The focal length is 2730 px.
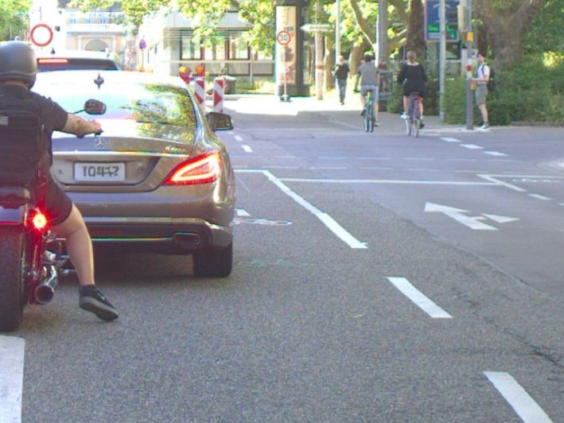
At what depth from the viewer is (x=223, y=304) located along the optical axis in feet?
56.6

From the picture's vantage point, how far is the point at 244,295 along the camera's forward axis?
58.8ft

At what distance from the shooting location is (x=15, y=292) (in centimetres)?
1554

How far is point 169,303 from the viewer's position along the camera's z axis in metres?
17.3

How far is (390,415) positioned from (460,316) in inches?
185

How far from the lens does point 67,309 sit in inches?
582

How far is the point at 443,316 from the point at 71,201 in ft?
8.45

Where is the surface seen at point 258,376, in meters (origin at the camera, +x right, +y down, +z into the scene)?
(-0.12, 0.80, 13.35)

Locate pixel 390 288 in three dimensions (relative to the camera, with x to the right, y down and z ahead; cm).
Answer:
(74, 52, 1868)

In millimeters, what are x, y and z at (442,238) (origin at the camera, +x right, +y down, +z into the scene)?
(1406, 228, 24105)

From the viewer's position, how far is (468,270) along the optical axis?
66.0 ft

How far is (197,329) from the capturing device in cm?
1558

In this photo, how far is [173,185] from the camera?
1795cm

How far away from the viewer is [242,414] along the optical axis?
39.1ft
